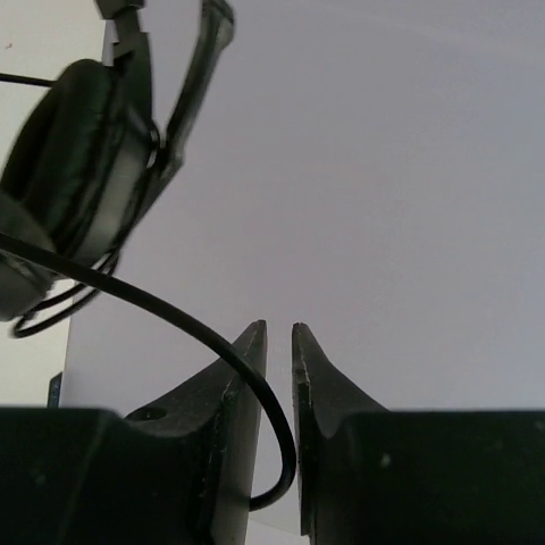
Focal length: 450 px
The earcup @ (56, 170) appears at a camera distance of 6.5 inches.
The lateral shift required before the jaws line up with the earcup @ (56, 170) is 3.3 inches left.
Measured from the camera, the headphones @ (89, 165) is 6.7 inches away.
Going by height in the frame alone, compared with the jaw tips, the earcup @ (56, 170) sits higher.
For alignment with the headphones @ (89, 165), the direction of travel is left.
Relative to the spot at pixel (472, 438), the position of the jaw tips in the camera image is higher.
